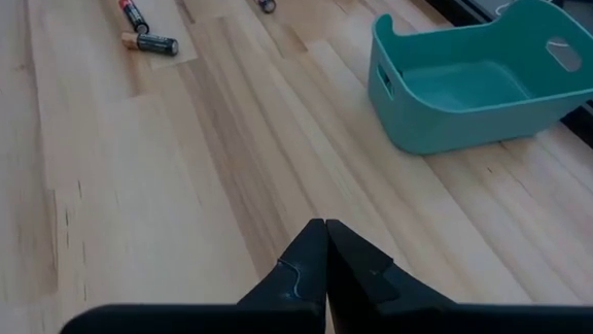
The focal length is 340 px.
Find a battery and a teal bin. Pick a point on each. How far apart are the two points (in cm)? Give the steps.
Battery: at (143, 41), depth ~ 29.5 cm
Teal bin: at (475, 85), depth ~ 28.7 cm
Offset in the image plane ~ 29.2 cm
Depth offset = 29.5 - 28.7 = 0.8 cm
Total distance = sqrt(offset in the image plane**2 + depth offset**2) = sqrt(29.2**2 + 0.8**2) = 29.2 cm
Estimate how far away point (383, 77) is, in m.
0.240
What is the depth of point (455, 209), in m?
0.227
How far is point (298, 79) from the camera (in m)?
0.289
